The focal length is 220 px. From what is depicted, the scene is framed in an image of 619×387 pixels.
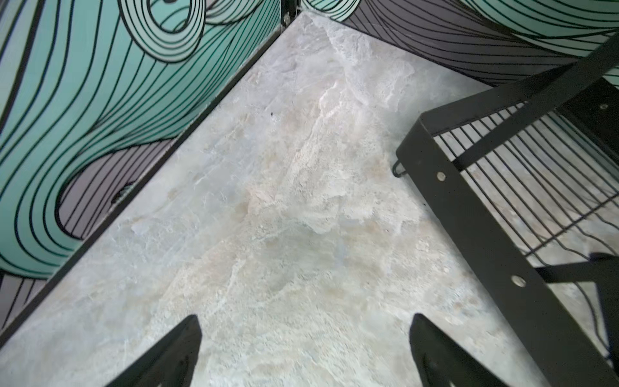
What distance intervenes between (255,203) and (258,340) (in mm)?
119

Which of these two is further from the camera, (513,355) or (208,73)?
(208,73)

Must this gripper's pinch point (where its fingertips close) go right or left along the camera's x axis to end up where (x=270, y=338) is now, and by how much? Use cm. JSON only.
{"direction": "left", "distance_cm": 3.0}

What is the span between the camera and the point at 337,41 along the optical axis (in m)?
0.363

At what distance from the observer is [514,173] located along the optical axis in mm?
278

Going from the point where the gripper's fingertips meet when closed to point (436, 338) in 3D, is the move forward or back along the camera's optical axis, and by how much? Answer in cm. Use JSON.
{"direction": "back", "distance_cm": 1.8}

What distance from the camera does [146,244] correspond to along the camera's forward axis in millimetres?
209

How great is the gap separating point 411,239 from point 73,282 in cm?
32.4

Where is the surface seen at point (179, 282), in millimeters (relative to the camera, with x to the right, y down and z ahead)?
(-115, 71, 198)

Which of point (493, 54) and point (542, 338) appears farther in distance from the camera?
point (493, 54)

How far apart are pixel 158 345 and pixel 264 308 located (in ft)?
0.431

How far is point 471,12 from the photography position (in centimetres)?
33.3

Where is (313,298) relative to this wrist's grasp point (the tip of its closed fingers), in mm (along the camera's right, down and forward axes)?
(8, 36, 109)

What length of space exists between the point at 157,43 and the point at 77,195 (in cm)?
17.4

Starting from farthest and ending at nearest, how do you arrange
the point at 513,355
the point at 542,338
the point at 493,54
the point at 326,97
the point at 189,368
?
the point at 493,54 → the point at 326,97 → the point at 513,355 → the point at 542,338 → the point at 189,368

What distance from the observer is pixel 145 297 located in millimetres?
191

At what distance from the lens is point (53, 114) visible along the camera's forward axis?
0.185m

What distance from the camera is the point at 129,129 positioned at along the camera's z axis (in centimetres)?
24.8

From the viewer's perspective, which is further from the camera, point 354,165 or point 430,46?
point 430,46

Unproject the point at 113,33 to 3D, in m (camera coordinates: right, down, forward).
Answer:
(-0.177, -0.143, 0.200)

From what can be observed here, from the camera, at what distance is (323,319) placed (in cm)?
19.7

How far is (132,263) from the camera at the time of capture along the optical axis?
201mm

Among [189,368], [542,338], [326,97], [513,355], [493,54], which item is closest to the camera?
[189,368]

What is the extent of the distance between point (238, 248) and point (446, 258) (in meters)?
0.217

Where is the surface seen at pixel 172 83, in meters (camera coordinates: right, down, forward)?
(-0.167, -0.135, 0.273)

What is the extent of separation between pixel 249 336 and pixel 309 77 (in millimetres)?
312

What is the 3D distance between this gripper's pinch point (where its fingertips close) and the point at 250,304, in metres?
0.119
